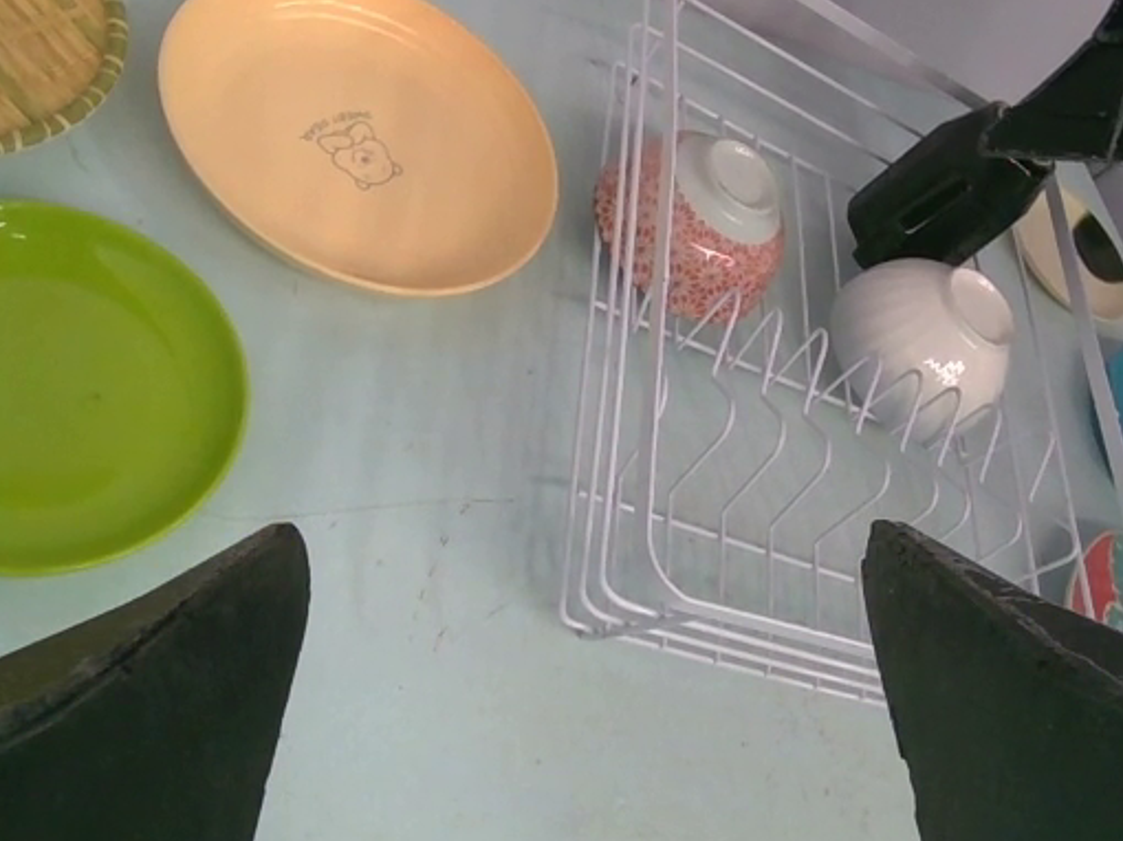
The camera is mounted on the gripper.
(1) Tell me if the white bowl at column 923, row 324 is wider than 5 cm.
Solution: yes
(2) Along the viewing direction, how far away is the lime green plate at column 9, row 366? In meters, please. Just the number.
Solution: 0.35
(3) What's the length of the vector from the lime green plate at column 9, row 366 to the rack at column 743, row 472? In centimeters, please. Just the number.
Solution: 35
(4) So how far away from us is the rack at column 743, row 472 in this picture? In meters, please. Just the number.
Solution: 0.52
